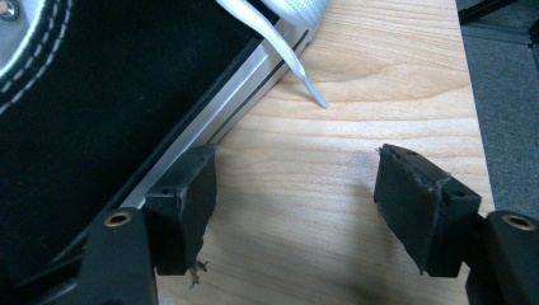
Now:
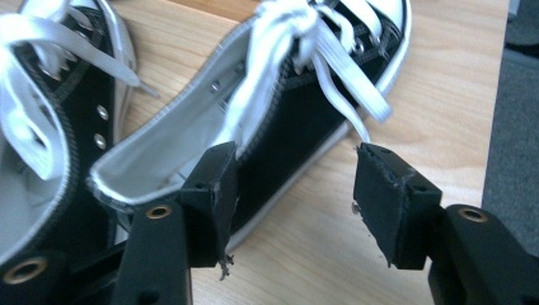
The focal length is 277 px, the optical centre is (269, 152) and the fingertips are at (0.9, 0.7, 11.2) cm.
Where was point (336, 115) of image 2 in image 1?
[240, 29]
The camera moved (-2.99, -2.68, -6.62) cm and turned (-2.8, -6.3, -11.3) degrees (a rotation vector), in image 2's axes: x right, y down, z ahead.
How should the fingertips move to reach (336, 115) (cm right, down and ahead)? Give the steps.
In image 1: (240, 29)
Lens distortion: small
Corrected for the turn = (240, 29) rotated by (2.8, 6.3, 11.3) degrees = (297, 12)
Disparity in y = 12 - 115 = -103 px
Pixels from centre = 12 - 152 = -140 px
Depth = (focal length * move down - pixels from centre * move ahead) / disparity = (277 * (-2.68) - (-140) * (-6.62)) / (-103) = (-742.36 - 926.8) / (-103) = -1669.16 / (-103) = 16.2 cm
Right of the camera = (x - centre x) * depth / focal length = (336 - 269) * 16.2 / 277 = 3.9 cm
Down from the camera = (y - centre y) * depth / focal length = (115 - 152) * 16.2 / 277 = -2.2 cm
From the fingertips = (right, down, depth) - fingertips = (3.9, -2.2, 16.2) - (0.9, 0.7, 11.2) = (3.0, -2.9, 5.0) cm
If I closed now, would that point be between the fingertips? no
